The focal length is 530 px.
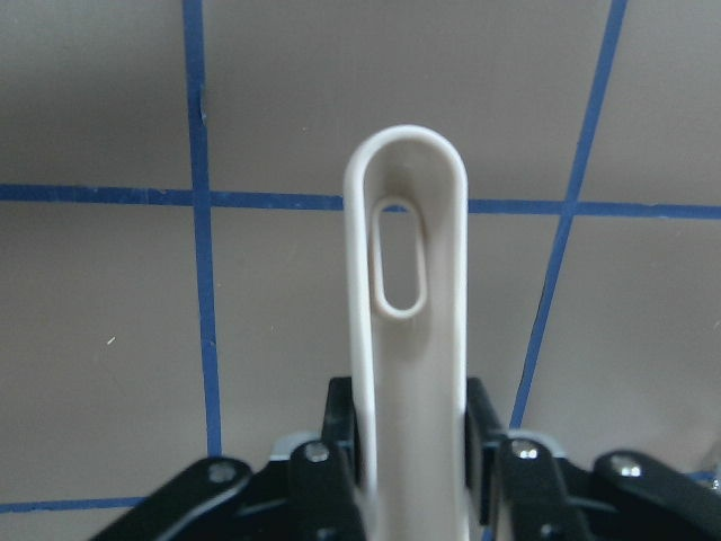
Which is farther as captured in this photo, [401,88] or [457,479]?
[401,88]

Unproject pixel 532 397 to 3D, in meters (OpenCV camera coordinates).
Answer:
(0.128, 0.101, 0.414)

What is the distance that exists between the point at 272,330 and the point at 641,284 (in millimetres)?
267

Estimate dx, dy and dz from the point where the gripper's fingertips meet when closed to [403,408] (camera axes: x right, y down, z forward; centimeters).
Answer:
(-0.1, 0.2, -0.5)

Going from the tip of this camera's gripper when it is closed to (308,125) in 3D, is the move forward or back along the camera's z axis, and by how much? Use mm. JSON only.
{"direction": "forward", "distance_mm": 143}

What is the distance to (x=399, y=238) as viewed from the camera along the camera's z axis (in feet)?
1.102

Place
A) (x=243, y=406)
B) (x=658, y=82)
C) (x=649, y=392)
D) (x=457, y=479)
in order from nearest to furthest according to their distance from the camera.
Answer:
(x=457, y=479)
(x=658, y=82)
(x=243, y=406)
(x=649, y=392)

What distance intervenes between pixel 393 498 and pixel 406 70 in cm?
23.0

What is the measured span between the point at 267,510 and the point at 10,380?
12.77 inches

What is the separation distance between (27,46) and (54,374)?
0.662 feet

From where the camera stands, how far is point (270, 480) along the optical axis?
0.106 m

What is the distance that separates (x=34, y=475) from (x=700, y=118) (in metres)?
0.516

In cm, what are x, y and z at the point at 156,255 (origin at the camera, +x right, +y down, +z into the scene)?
(-13.0, -0.8, 32.2)

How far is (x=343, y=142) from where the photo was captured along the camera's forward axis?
309mm

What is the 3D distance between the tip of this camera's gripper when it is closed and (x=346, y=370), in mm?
222

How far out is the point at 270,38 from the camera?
282 mm

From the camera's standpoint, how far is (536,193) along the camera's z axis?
340mm

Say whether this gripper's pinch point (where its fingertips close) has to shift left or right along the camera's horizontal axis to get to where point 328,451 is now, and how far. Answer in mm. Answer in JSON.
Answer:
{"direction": "left", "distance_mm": 20}

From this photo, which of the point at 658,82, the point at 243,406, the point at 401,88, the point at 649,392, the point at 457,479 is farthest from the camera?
the point at 649,392

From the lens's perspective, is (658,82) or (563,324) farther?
(563,324)

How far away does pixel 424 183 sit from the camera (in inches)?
5.61

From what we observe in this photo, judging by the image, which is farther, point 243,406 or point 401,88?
point 243,406

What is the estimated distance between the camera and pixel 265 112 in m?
0.297

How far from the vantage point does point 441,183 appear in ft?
0.448

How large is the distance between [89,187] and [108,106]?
48 mm

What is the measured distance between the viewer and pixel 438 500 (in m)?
0.148

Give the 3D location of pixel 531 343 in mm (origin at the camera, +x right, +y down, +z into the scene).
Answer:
(120, 55, 391)
